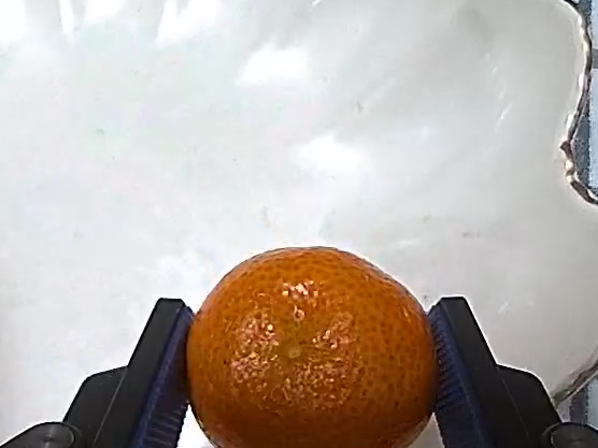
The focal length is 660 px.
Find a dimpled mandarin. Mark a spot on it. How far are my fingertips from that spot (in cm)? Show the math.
Where the fingertips would meet: at (315, 320), depth ≈ 12.9 cm
Dimpled mandarin: at (310, 349), depth ≈ 9.6 cm
Forward = object depth - fingertip depth = 9.6 - 12.9 = -3.3 cm
Right of the fingertips ≈ -0.1 cm
Down from the fingertips ≈ -0.5 cm
Straight-line distance = √(forward² + right² + down²) = √((-3.3)² + (-0.1)² + (-0.5)²) = 3.3 cm
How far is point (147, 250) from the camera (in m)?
0.193
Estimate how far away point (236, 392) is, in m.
0.096
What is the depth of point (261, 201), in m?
0.198
